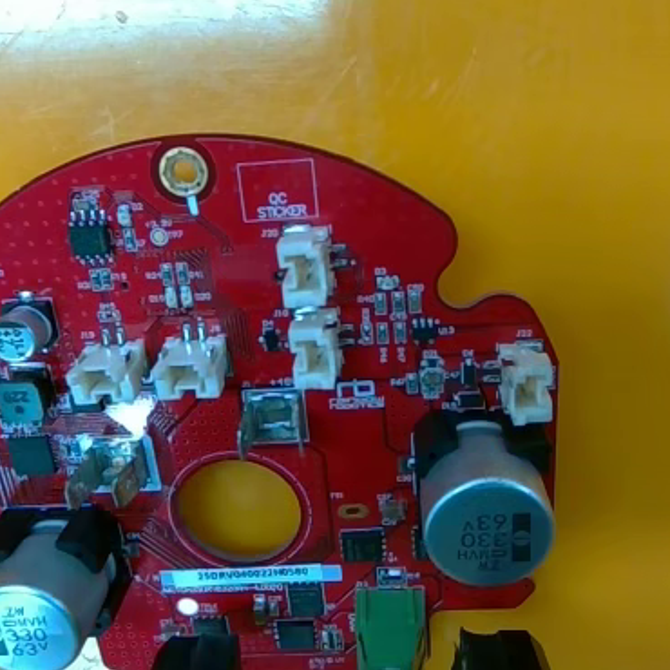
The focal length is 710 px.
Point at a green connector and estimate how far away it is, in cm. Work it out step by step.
Location: (390, 660)
Edges: (357, 663), (424, 663)
Size in pixels = 424 - 357 = 67 px
True size ≈ 1.0 cm
Distance = focal length × true size / size in pixels = 710 × 1.0 / 67 = 10.6 cm
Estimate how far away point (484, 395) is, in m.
0.096
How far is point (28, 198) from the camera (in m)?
0.088
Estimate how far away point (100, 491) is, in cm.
10.3
